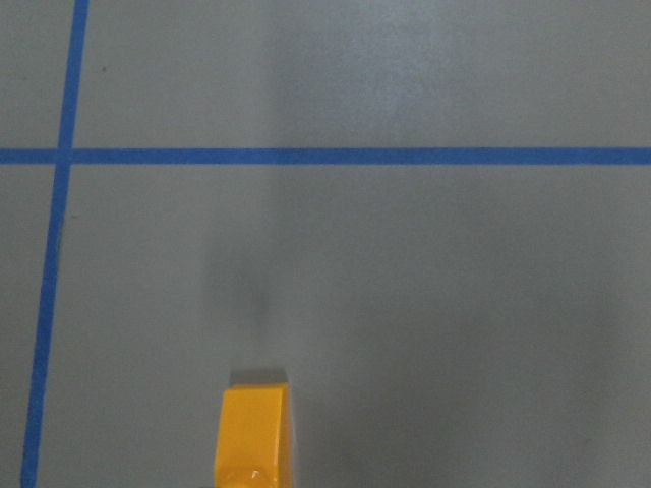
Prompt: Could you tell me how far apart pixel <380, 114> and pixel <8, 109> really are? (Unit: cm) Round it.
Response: 24

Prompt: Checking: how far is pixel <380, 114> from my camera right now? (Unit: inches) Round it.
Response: 11

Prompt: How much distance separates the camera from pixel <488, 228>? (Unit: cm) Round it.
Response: 26

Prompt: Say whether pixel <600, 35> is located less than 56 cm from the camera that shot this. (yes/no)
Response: Yes

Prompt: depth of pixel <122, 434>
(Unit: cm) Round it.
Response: 27

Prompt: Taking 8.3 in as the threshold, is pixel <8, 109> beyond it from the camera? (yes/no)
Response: Yes

